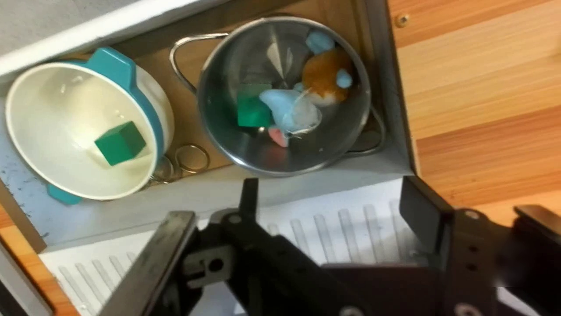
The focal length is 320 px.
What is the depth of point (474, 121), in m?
0.197
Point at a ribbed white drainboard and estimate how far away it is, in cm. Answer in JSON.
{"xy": [345, 226], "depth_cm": 24.1}
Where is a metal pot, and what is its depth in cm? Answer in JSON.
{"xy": [261, 53], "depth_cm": 26.9}
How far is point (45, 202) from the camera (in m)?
0.309
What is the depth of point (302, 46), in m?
0.265
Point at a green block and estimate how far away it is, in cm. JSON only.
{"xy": [121, 143], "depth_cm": 30.5}
